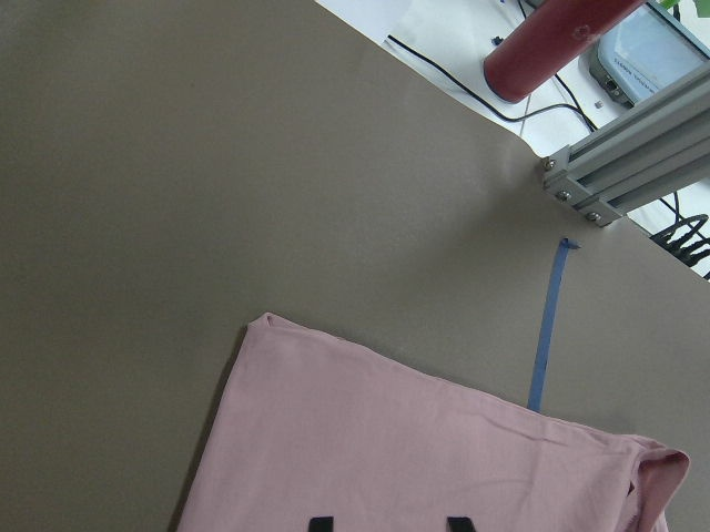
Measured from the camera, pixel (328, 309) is 29cm away.
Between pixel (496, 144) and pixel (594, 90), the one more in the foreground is pixel (496, 144).
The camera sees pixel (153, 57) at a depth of 29cm.
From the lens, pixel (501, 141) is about 40cm away.
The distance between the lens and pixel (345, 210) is 31cm.
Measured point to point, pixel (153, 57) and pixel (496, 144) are 25cm apart.
